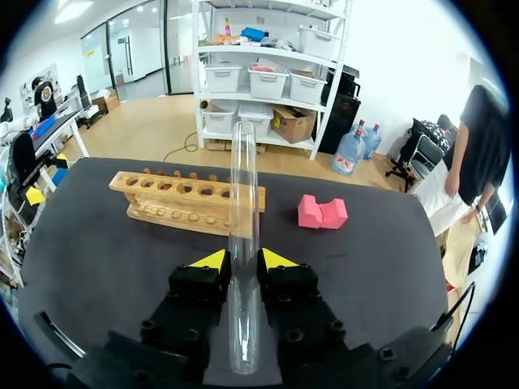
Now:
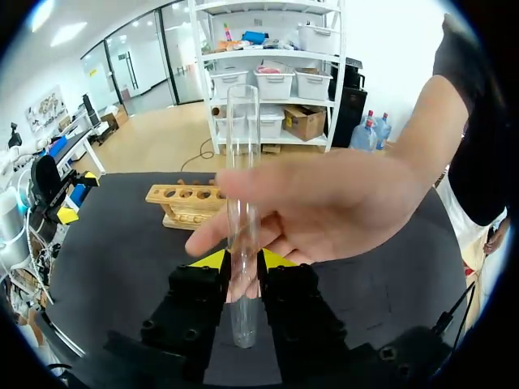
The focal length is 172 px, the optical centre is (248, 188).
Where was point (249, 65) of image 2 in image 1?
[244, 61]
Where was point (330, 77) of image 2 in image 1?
[324, 82]
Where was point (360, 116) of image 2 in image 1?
[350, 124]
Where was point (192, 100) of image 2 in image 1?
[184, 91]
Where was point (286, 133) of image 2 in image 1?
[273, 133]
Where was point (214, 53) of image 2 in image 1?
[210, 46]
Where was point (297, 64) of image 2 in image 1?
[293, 65]
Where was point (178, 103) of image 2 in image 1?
[169, 93]
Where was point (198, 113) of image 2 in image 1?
[187, 105]
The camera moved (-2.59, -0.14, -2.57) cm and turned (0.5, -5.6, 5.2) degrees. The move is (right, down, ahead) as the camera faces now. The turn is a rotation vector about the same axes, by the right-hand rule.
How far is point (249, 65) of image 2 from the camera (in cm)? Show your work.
In image 1: (244, 61)
Lens distortion: too large to triangulate
Depth by eye ≈ 142.3 cm
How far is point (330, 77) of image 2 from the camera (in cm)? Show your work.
In image 1: (324, 82)
Lens distortion: too large to triangulate
Depth by eye ≈ 101.6 cm
